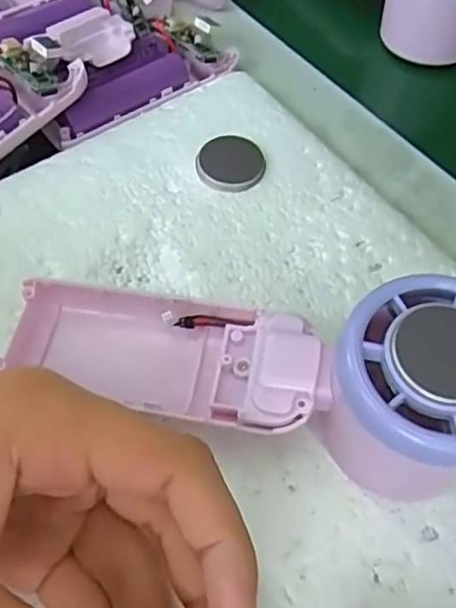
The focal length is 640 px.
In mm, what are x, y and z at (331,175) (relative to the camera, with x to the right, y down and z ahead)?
(46, -58, 283)

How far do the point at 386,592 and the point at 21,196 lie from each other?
0.678ft

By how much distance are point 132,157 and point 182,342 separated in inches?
4.03

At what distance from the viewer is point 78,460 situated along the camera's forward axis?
156 millimetres

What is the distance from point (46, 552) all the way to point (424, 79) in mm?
318

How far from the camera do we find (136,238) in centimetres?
26.2

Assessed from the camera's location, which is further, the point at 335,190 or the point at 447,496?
the point at 335,190

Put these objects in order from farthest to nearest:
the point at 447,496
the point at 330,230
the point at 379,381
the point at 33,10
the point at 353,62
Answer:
the point at 353,62 → the point at 33,10 → the point at 330,230 → the point at 447,496 → the point at 379,381

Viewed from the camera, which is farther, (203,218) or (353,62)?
(353,62)

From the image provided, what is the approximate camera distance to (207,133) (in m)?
0.285

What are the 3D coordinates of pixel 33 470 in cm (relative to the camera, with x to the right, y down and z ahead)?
(-4.7, 4.0, 15.5)

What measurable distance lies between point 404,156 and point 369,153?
0.054ft

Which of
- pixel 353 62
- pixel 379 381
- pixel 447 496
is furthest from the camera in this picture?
pixel 353 62

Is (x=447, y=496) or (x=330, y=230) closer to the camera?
(x=447, y=496)

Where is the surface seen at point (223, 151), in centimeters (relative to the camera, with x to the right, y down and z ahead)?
(-0.2, -6.9, 28.5)

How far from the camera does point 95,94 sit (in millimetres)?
292

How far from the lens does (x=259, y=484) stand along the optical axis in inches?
8.36

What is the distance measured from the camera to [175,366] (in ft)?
0.727

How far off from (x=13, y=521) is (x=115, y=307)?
80mm

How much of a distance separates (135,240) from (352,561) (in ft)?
0.474

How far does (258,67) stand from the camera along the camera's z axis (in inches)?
12.87

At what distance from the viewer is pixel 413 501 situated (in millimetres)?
212

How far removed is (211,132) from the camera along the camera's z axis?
11.30 inches
